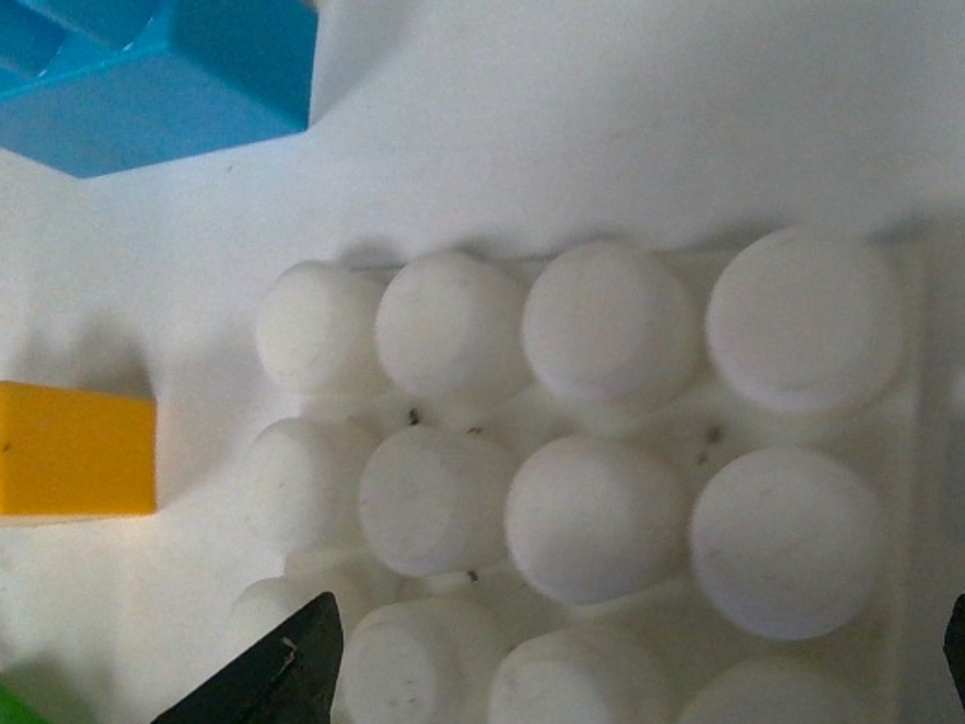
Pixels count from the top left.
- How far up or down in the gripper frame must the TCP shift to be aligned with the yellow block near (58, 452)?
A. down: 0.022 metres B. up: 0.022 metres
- A
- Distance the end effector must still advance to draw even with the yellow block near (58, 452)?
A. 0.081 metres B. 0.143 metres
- A
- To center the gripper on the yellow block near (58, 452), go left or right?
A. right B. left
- B
